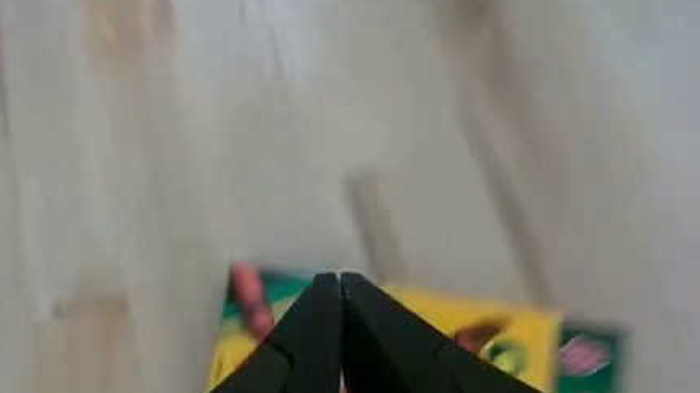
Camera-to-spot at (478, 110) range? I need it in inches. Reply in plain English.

In camera coordinates, the spot at (478, 110) has a depth of 6.6 in.

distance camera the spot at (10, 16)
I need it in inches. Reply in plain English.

In camera coordinates, the spot at (10, 16) has a depth of 8.9 in.

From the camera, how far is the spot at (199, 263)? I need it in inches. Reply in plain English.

As far as I can tell, the spot at (199, 263) is 7.0 in from the camera.

